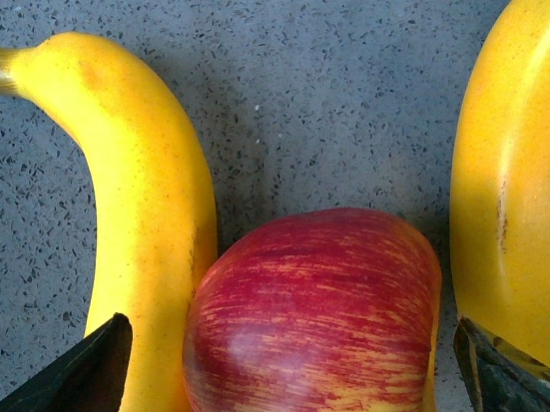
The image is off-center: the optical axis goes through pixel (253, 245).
- Where does the banana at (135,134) lie, in inches, relative to the point between the gripper's closed fingertips? Use camera axes x right, y down, z forward.
= [-1.8, -2.2, 1.0]
- Find x, y, z, in inches, such that the apple is at the fingertip point plus (x, y, z) along the camera axes x right, y down, z forward.
= [0.1, -0.1, -0.8]
